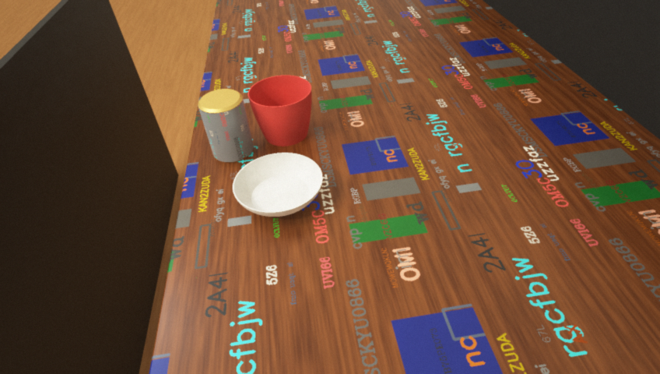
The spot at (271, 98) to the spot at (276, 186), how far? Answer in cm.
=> 20.9 centimeters
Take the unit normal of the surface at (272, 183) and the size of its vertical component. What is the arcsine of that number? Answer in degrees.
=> 90 deg
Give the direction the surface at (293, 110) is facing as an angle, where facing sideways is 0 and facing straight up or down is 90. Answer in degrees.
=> 4 deg
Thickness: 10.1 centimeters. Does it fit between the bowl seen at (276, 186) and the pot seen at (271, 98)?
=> nope
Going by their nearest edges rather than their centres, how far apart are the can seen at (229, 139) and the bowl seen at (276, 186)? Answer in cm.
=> 5.6 centimeters
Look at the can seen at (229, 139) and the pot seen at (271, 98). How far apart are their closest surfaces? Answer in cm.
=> 1.2 centimeters
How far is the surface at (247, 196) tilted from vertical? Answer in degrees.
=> 48 deg
